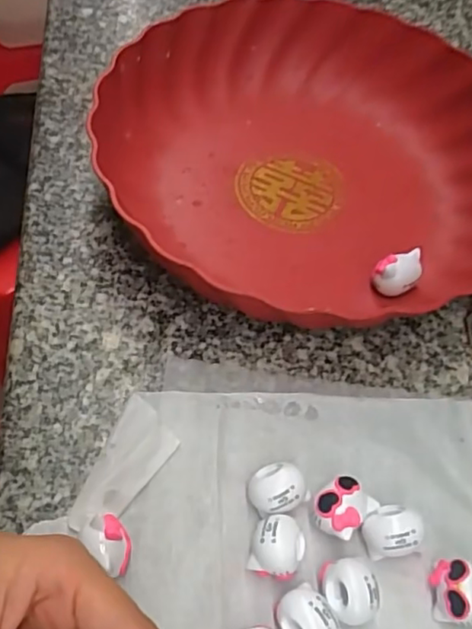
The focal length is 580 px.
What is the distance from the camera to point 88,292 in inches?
12.46

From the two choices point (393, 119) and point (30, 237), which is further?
point (393, 119)

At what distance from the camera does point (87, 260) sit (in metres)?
0.330

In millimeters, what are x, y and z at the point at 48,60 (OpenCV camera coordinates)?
(-136, -180, 426)

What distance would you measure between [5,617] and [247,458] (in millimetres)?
143

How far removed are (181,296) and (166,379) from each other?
54 millimetres

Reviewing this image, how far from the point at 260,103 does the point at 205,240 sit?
133 millimetres

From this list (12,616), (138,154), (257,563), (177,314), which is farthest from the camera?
(138,154)

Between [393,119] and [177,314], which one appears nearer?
[177,314]

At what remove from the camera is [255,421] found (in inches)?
11.20

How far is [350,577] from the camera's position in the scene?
23.3cm

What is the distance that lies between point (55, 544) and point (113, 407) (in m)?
0.119

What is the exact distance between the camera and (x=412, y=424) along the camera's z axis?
29.5 cm

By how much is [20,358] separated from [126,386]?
0.057m

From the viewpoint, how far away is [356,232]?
1.222ft

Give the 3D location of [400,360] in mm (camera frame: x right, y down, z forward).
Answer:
(85, 26, 324)

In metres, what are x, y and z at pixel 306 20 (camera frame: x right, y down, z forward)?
(0.043, -0.190, 0.419)

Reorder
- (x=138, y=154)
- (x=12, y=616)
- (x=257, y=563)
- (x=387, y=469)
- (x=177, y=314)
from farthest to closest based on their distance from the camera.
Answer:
(x=138, y=154) → (x=177, y=314) → (x=387, y=469) → (x=257, y=563) → (x=12, y=616)

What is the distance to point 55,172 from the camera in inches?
14.34

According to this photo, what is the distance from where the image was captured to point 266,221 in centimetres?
36.4

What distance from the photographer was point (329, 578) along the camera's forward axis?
0.236 meters

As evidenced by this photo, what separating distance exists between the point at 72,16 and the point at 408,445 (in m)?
0.396

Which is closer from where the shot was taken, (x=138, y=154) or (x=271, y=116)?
(x=138, y=154)
